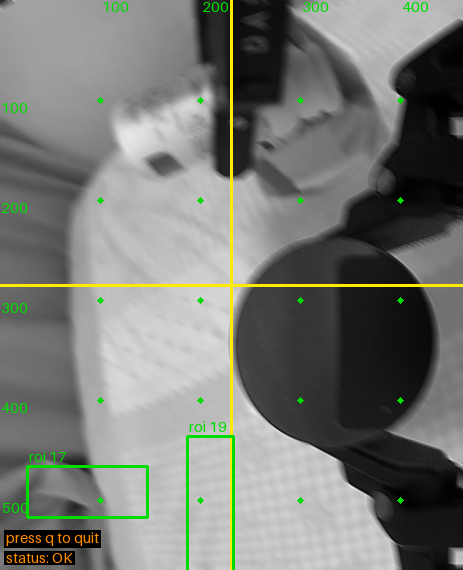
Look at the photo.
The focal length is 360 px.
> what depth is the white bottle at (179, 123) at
Close to 15.9 cm.
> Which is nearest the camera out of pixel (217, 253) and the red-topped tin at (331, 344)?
The red-topped tin at (331, 344) is closer.
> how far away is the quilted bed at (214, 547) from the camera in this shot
That's 40.8 cm.
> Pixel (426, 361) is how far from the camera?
About 7.5 cm from the camera.
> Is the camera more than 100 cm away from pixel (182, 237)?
no
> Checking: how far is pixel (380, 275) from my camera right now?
8.1 cm from the camera.
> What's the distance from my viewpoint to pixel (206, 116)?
15.8 cm, roughly.
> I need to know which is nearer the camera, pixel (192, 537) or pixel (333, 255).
Going with pixel (333, 255).
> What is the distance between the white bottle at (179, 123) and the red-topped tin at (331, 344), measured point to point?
My estimate is 12.9 cm.
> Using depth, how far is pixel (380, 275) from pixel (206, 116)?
11.8 cm or so.
